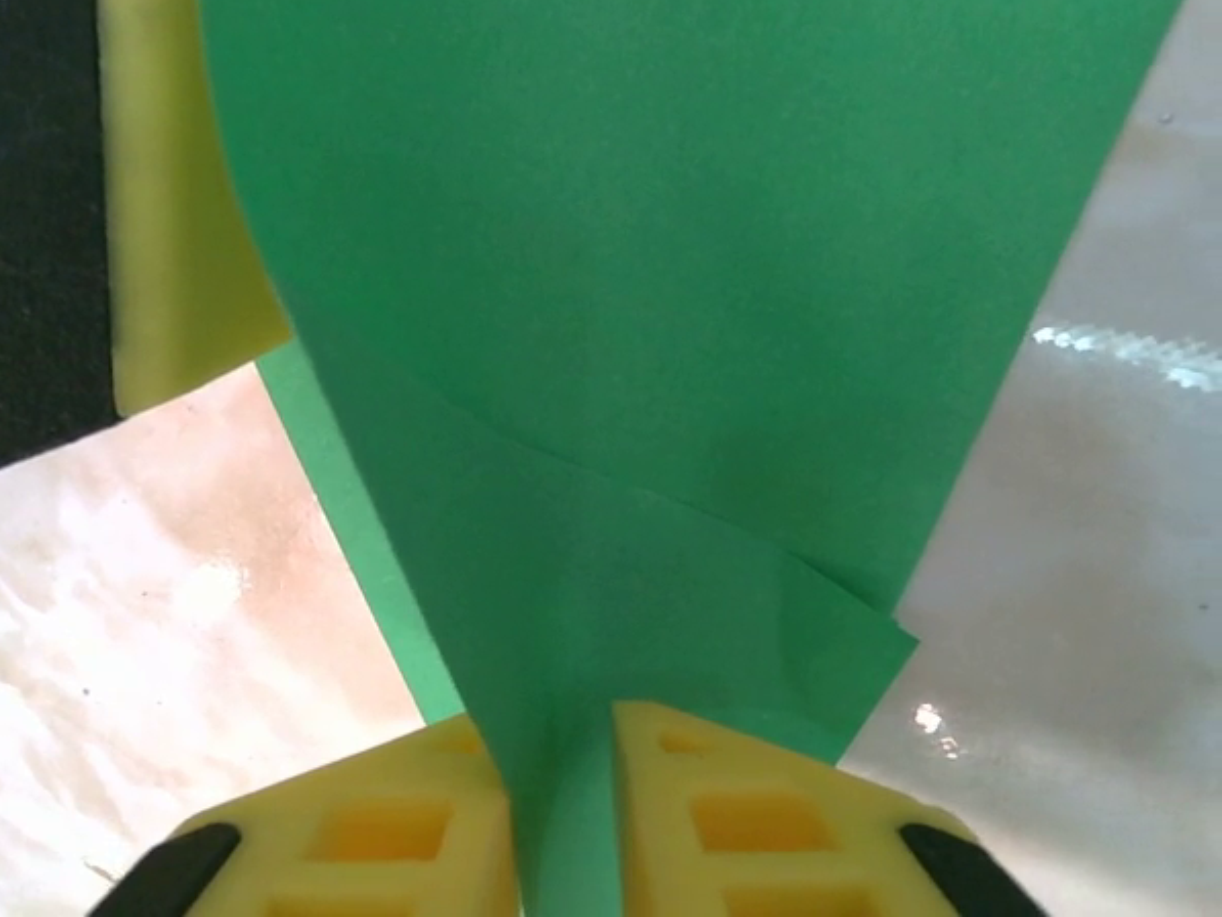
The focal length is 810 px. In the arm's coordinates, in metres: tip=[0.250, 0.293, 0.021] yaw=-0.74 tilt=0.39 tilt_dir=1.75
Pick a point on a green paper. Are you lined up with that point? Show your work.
Green paper: at (574, 590)
Where the gripper would land: (573, 738)
Error right in the image ≈ -0.001 m
Error up in the image ≈ 0.017 m
Image right, in the arm's axes = (cos(yaw), sin(yaw)) = (cos(-0.74), sin(-0.74)) = (0.738, -0.674)
Image up, in the arm's axes = (-sin(yaw), cos(yaw)) = (0.674, 0.738)
Move = error right × image right + error up × image up = -0.001 × (0.738, -0.674) + 0.017 × (0.674, 0.738) = (0.011, 0.013) m
New position = tip + move = (0.250, 0.293) + (0.011, 0.013) = (0.261, 0.306) m
Distance to move = √(0.011² + 0.013²) = 0.017 m
Lined up (within 0.02 m)? 0.017 < 0.02, so yes
